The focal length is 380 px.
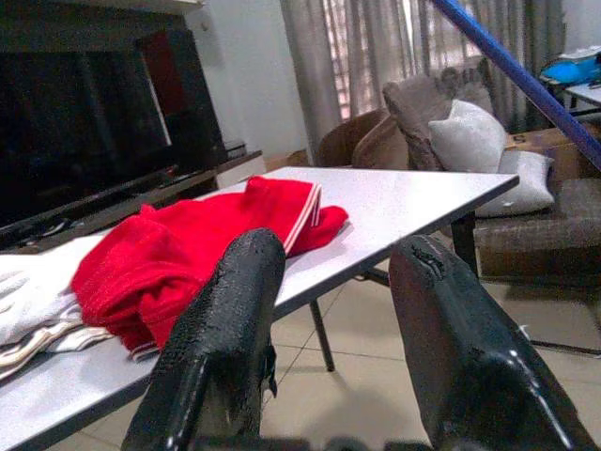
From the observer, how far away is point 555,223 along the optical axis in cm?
105.0

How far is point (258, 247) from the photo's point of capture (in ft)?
0.28

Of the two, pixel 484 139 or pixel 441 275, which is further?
pixel 484 139

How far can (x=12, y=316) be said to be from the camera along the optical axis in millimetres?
372

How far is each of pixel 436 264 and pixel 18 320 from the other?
434 millimetres

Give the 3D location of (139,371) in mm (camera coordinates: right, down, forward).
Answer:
(-140, 124, 322)

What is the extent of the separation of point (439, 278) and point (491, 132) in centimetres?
115.1

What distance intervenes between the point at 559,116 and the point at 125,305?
0.31 m

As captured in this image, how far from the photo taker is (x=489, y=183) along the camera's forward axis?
0.56 meters

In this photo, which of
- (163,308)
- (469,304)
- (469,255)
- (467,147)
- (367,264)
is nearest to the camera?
(469,304)

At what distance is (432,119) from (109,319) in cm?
105.2

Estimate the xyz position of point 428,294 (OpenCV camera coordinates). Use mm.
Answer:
(24, 13, 73)

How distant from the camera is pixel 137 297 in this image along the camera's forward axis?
30.8cm

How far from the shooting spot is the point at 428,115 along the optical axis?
3.694 ft

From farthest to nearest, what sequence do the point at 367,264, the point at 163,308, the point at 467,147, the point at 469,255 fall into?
the point at 467,147 > the point at 469,255 > the point at 367,264 > the point at 163,308

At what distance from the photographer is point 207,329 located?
61 millimetres

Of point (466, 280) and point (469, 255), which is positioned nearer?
point (466, 280)

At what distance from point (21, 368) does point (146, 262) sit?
18.1 centimetres

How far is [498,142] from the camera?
1.07 meters

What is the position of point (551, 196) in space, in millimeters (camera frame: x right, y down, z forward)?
(699, -82, 1072)

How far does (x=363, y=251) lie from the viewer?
0.45 m

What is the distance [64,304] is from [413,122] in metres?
0.96

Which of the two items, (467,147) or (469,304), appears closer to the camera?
(469,304)
